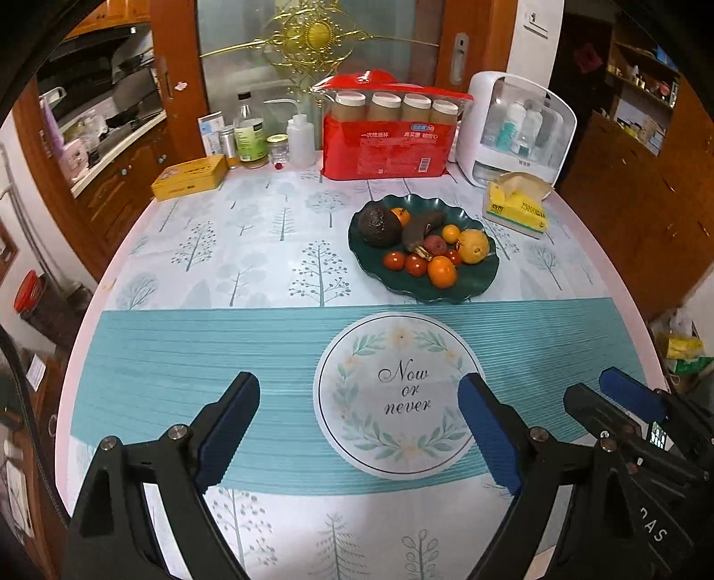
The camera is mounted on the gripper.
Query: Where in the image do you see the dark green scalloped plate, and how far from the camera (in meters)?
Result: 477,278, 0.374 m
Query: Taking depth into account, what's the distance between pixel 487,279 and the dark long fruit @ 419,227?
Result: 0.126 m
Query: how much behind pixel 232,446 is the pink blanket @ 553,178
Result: No pink blanket visible
Query: Which is closer: pixel 190,385, the yellow tissue pack @ 517,205?
Result: Pixel 190,385
